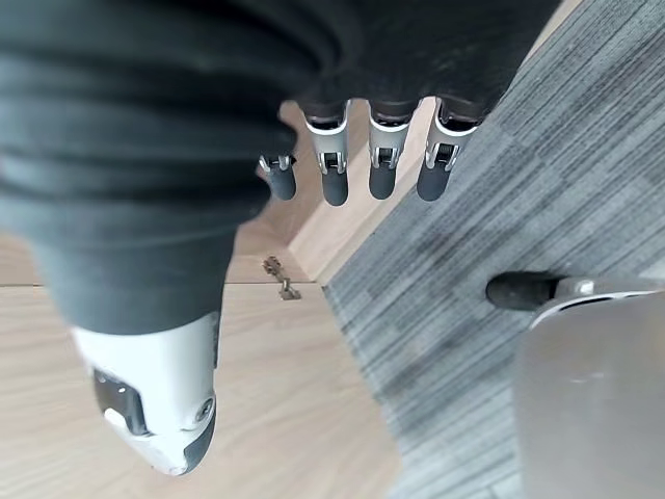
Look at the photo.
Find the distance between point 381,473 and the camera. Report lengths in centimetres. No need to be exact. Tell me briefly.
The distance from the camera to point 381,473 is 61 cm.
ok so point 281,325 and point 190,458, which one is further away from the camera in this shot
Tell me briefly.
Comparing how far point 281,325 and point 190,458 are from the camera, the farther is point 281,325.
What distance separates point 368,410 from the camera, in centimetres? No need to be exact. Tell me briefly.
In camera coordinates, point 368,410 has a depth of 67 cm.
distance from camera to point 63,478, in centimetres? No need to be exact. Tell me briefly.
In camera coordinates, point 63,478 has a depth of 29 cm.
How far does point 61,334 lie from the point of view of this shot, in centimetres? No need to be exact. Tell me briefly.
The range from the camera to point 61,334 is 34 cm.
distance from point 387,404 to point 281,325, in centimetres? No need to be exact. Tell me briefly.
The actual distance between point 387,404 and point 281,325 is close to 30 cm.
Estimate how far from the lens point 387,404 is. Report lengths in centimetres. No need to be exact. Tell me briefly.
The z-distance from the camera to point 387,404 is 69 cm.
